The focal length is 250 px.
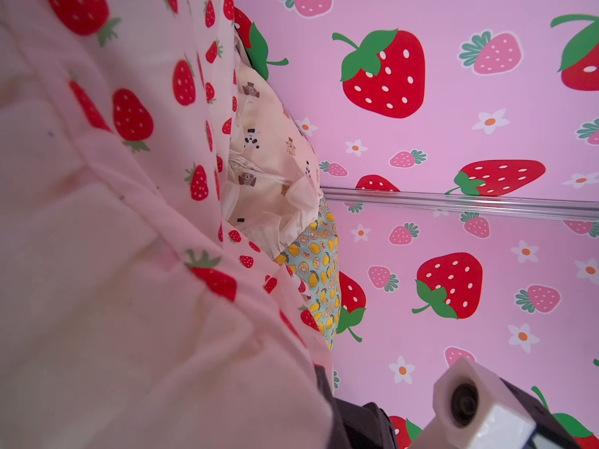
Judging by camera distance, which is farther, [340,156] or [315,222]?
[340,156]

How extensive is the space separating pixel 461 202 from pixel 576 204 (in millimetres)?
256

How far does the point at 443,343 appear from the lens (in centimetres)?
62.2

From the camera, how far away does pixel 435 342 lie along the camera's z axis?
629 millimetres

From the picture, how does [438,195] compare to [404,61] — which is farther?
[438,195]

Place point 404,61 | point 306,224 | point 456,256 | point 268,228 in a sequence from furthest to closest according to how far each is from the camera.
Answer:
1. point 456,256
2. point 404,61
3. point 306,224
4. point 268,228

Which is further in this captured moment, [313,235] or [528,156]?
[528,156]

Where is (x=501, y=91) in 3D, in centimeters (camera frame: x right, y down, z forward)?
(36.9, -22.7, 44.5)

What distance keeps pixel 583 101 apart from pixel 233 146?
0.596m

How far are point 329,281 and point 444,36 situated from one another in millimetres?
421

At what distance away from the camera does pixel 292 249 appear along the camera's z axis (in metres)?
0.381

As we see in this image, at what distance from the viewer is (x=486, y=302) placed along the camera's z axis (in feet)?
2.048

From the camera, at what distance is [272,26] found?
475mm

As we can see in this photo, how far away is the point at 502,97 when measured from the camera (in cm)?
45.2

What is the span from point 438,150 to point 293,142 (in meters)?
0.383

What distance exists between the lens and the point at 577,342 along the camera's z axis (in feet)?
1.749

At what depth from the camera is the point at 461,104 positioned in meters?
0.490

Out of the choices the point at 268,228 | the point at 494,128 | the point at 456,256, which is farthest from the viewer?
the point at 456,256

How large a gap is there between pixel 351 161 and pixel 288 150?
347 mm

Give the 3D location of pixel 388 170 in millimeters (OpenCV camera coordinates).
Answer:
(262, -147, 728)

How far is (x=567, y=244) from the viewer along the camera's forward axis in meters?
0.610

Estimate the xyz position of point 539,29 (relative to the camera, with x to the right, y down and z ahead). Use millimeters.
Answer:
(352, -267, 357)

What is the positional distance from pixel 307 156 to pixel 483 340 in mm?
605
